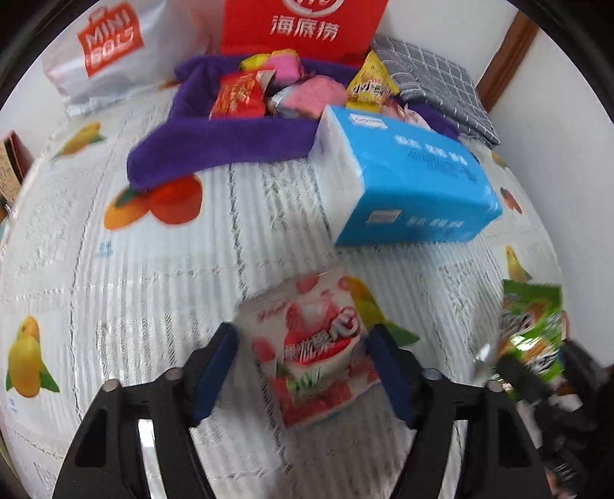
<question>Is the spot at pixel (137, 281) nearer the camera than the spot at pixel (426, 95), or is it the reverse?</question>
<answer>Looks like the spot at pixel (137, 281).</answer>
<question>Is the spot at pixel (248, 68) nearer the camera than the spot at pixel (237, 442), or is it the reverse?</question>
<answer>Looks like the spot at pixel (237, 442).</answer>
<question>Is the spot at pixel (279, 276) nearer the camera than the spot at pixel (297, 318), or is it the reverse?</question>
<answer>Looks like the spot at pixel (297, 318).</answer>
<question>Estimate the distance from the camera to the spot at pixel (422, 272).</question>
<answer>Close to 16 cm.</answer>
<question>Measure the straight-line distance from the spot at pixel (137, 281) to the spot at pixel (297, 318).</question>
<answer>Roughly 10 cm.</answer>
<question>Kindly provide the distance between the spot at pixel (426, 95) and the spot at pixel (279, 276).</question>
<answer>About 34 cm.</answer>
